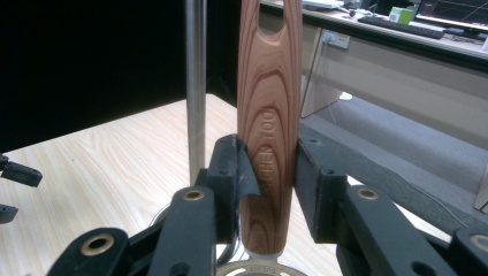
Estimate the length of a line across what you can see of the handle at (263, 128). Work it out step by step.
Actual span ≈ 2.2 cm
Opposite edges: (238, 128), (296, 129)
Apparent span = √((296 − 238)² + (129 − 128)²) = 58 px
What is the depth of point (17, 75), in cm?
74.2
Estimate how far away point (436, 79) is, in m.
1.410
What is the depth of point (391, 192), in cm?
162.2
